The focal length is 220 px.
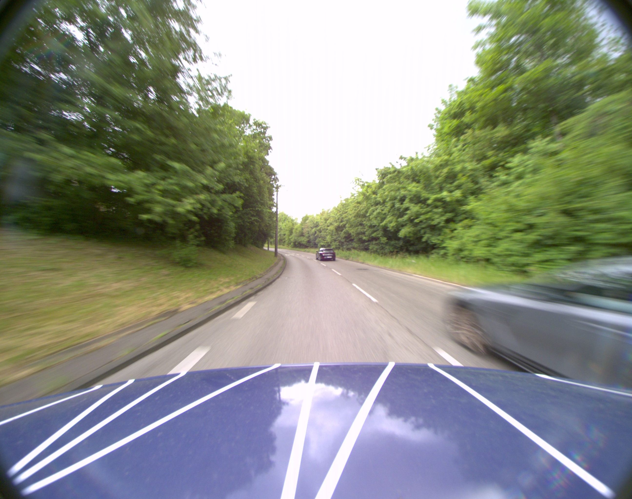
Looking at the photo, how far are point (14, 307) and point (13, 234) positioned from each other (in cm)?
471

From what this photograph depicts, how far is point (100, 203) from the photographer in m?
7.89

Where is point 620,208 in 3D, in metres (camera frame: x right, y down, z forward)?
(6.06, -0.86, 4.43)

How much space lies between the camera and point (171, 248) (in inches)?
405

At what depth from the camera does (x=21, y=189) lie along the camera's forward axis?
665cm

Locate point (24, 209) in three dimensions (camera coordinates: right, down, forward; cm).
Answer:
(-947, -139, 719)

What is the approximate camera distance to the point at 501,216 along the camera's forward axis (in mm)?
7765

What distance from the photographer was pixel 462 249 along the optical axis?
31.5 feet

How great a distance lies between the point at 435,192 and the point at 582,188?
295 inches

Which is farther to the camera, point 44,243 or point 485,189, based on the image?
point 485,189

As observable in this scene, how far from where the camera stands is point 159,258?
8.34m

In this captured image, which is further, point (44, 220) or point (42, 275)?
point (44, 220)

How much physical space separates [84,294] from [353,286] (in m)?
8.00

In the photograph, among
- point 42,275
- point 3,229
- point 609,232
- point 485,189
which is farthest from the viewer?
point 485,189

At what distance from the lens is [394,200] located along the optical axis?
15.8 m

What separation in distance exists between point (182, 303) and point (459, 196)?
12651 mm

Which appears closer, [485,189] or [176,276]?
[176,276]

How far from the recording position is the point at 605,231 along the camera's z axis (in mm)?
4912

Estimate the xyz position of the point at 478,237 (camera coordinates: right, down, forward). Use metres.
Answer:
(6.39, -0.56, 8.79)

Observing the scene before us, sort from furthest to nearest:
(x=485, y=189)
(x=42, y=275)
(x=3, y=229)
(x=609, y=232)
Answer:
(x=485, y=189), (x=3, y=229), (x=42, y=275), (x=609, y=232)

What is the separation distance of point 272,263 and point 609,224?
18570 millimetres

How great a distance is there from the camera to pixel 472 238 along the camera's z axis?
925cm

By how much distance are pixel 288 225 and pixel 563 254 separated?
71890 millimetres
